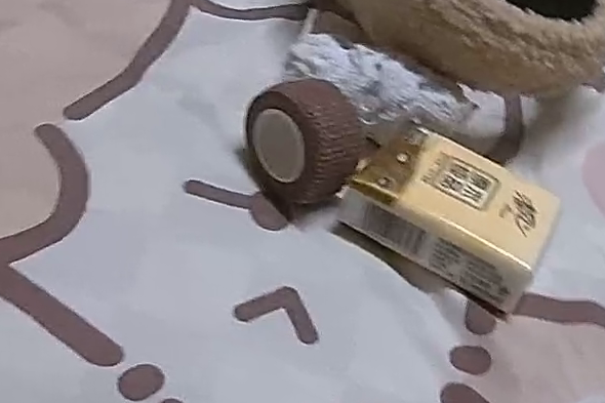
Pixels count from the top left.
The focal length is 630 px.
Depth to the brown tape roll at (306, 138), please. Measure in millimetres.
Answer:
221 millimetres
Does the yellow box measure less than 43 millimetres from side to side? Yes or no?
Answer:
no
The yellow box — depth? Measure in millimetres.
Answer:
218 millimetres
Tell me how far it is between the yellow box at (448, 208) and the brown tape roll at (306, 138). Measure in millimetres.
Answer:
56 millimetres
